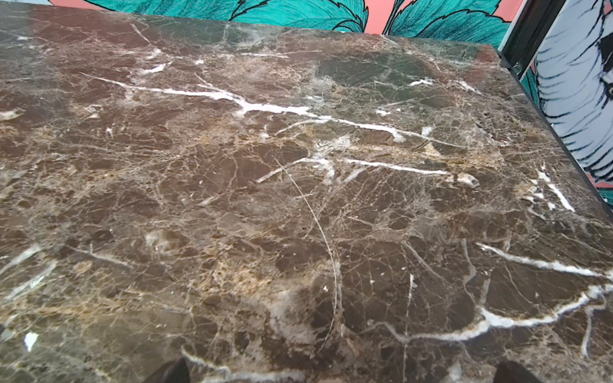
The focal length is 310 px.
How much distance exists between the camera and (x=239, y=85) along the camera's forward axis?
0.921 feet

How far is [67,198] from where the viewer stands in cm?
20.3

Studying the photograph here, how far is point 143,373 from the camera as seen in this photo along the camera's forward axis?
0.145m

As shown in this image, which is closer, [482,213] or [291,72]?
[482,213]

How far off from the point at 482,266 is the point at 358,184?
0.093m

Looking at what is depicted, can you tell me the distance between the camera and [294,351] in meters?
0.149

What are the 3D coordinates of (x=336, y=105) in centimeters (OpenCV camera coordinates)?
(2.8, -7.0, 26.9)

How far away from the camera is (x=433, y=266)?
0.582ft

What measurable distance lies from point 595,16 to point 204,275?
16.90 inches

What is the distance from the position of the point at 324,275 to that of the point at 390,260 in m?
0.041

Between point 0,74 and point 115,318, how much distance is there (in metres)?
0.239

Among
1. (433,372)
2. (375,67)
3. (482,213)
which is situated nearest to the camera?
(433,372)

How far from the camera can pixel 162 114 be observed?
253 mm

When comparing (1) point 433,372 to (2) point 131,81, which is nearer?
(1) point 433,372

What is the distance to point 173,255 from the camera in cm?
18.0

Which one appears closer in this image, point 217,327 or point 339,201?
point 217,327

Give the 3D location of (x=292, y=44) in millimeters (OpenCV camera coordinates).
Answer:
(-13, -142, 325)

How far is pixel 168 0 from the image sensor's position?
37.5 cm

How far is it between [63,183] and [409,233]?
221 millimetres

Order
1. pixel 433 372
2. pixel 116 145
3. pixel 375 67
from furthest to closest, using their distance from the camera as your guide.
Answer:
pixel 375 67 → pixel 116 145 → pixel 433 372

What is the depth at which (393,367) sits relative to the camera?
0.144 m

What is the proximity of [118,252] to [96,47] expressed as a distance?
217mm

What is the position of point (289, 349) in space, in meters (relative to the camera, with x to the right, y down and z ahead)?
(-0.007, 0.073, 0.150)
